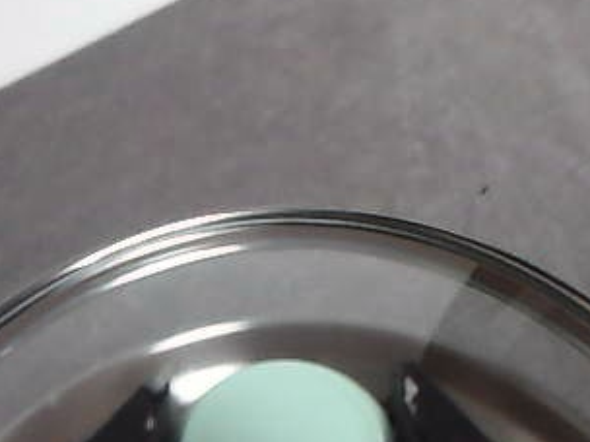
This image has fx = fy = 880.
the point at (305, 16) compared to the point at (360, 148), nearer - The point at (360, 148).
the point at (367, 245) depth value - 0.201m.
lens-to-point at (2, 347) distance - 0.181m.
